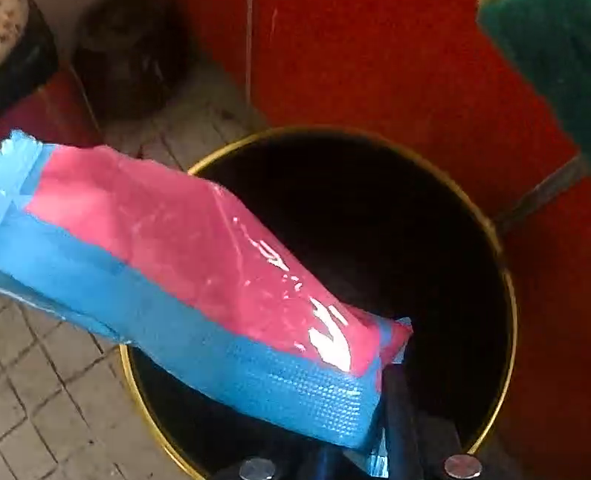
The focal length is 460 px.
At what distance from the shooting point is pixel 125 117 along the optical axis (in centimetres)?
81.3

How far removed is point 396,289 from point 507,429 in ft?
1.282

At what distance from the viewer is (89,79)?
0.705m

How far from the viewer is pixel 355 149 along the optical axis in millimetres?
295

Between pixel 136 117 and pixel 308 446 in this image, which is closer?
pixel 308 446

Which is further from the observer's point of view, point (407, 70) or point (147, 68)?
point (147, 68)

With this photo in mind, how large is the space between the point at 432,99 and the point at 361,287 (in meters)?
0.170

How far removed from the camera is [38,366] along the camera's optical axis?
0.680 metres

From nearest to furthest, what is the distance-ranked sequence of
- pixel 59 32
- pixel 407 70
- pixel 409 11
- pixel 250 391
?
1. pixel 250 391
2. pixel 409 11
3. pixel 407 70
4. pixel 59 32

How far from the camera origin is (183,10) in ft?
2.399

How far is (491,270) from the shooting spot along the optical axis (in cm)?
27.5

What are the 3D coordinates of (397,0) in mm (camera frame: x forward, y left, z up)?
(305, -71, 182)

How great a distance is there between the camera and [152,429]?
0.721ft

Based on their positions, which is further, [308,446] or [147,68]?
[147,68]

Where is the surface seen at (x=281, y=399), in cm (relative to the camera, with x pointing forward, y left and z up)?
(8.9, 0.3, -3.2)

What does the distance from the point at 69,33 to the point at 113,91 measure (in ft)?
0.586

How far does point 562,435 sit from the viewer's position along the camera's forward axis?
17.73 inches

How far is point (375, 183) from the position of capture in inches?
12.48

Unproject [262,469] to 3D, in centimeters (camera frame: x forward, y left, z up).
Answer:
(7.7, 0.7, -4.2)

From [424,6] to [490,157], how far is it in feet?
0.410

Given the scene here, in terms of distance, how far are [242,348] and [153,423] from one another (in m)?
0.165

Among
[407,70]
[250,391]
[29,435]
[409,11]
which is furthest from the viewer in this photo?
[29,435]

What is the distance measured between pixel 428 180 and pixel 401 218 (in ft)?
0.169
